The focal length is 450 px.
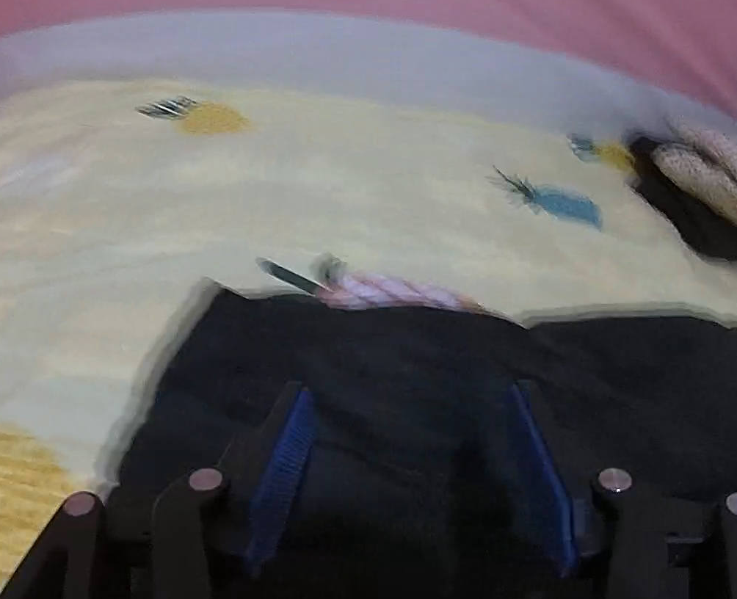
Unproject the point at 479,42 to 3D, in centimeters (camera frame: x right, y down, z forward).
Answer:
(18.1, -43.2, 65.5)

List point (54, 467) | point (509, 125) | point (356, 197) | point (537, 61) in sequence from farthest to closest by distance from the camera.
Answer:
point (509, 125), point (537, 61), point (356, 197), point (54, 467)

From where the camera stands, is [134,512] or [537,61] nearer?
[134,512]

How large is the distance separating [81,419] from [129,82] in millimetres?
651

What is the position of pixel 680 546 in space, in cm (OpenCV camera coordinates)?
(5.3, 4.5, 5.7)

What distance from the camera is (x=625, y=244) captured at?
0.535 meters

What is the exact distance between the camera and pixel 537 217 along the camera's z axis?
1.804ft

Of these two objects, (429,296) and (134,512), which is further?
(429,296)

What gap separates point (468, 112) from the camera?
737 mm

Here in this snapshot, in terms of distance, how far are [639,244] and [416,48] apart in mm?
470

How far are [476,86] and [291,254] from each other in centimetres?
50.8

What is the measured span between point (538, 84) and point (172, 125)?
2.028ft

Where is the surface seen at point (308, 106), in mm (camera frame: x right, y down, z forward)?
(-101, -310, 679)

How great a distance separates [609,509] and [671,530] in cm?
1.3

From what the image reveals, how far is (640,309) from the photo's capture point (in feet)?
1.406

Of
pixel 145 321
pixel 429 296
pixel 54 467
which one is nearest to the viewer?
pixel 54 467

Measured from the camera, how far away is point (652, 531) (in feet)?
0.193

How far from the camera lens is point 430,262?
17.25 inches

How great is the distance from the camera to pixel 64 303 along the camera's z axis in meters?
0.307

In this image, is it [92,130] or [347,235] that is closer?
[347,235]

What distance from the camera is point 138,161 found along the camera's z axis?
49.7 cm

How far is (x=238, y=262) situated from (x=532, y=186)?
0.441 metres

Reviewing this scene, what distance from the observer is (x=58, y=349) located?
0.273 meters
